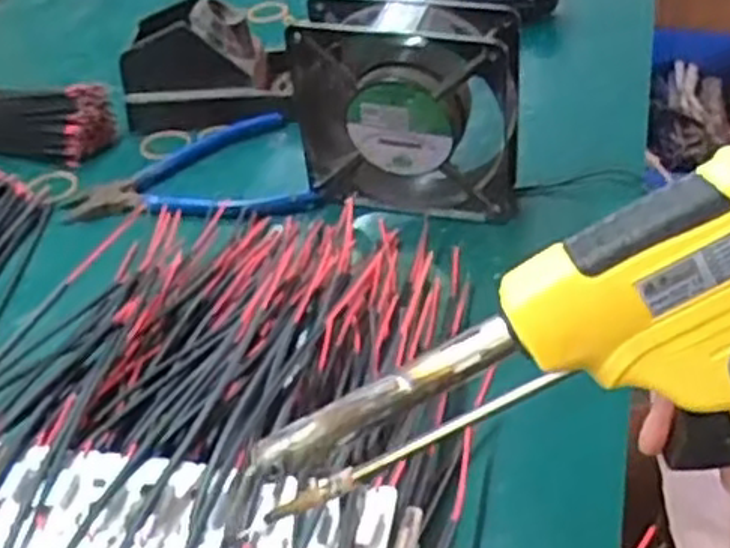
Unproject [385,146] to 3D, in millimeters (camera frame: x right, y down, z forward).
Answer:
(11, -72, 495)

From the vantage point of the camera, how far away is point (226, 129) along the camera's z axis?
1.969 ft

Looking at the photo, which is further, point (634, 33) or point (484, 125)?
point (634, 33)

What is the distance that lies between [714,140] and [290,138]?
1.107 m

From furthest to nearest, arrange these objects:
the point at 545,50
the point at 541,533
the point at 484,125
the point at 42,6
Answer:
1. the point at 42,6
2. the point at 545,50
3. the point at 484,125
4. the point at 541,533

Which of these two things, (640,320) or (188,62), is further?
(188,62)

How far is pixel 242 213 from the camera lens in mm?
530

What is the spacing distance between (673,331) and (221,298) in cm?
28.2

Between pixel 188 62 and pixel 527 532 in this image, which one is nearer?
pixel 527 532

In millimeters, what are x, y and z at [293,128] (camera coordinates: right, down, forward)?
(-48, -100, 606)

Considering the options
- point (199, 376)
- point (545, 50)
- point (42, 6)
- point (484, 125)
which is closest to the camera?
point (199, 376)

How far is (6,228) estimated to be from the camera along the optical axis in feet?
1.750

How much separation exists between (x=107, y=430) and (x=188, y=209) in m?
0.192

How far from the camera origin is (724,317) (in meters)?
0.231

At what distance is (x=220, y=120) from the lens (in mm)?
625

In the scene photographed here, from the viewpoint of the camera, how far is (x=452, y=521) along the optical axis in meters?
0.347

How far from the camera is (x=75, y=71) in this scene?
0.753 m

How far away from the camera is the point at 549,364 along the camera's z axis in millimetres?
239

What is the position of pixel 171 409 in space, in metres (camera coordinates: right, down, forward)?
(-0.078, 0.055, 0.375)

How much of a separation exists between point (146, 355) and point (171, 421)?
0.211 feet

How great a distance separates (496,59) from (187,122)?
0.897ft

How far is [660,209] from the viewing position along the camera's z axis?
227 mm

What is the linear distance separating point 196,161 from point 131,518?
295mm
